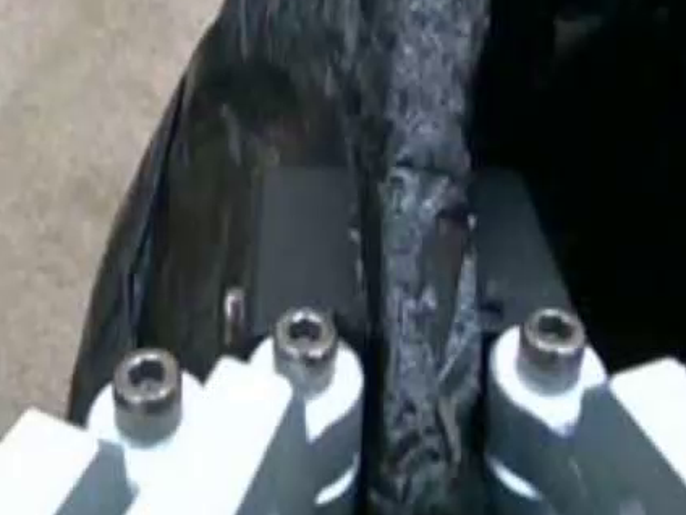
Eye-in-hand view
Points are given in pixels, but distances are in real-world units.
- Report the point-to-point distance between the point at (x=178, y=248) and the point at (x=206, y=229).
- 0.007 metres
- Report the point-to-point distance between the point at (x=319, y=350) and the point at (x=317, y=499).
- 0.012 metres
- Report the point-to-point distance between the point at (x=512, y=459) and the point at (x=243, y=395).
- 0.034 metres
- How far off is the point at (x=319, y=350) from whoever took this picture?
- 0.091 metres
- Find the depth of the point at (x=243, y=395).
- 0.085 metres
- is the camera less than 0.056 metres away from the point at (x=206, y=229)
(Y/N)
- N
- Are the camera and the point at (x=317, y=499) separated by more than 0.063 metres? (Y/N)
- Y
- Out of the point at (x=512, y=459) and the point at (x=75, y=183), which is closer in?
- The point at (x=512, y=459)
